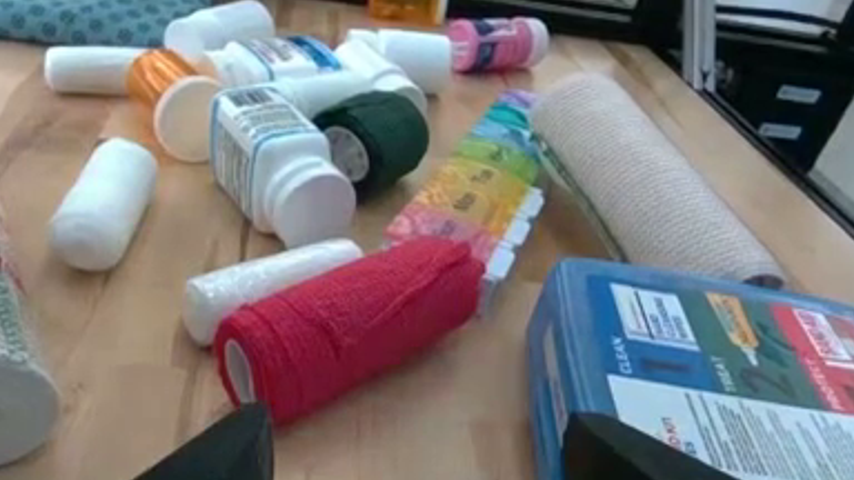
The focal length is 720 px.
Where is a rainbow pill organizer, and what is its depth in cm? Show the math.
Pixel: (477, 203)
Edges: (446, 160), (532, 220)
Apparent span = sqrt((532 - 446)^2 + (220 - 160)^2) = 105 px
Actual span: about 5.3 cm
Depth = focal length * actual span / apparent span = 720 * 5.3 / 105 = 36.3 cm
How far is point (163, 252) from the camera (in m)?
0.31
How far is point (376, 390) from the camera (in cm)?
26.7
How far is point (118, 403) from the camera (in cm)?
24.2
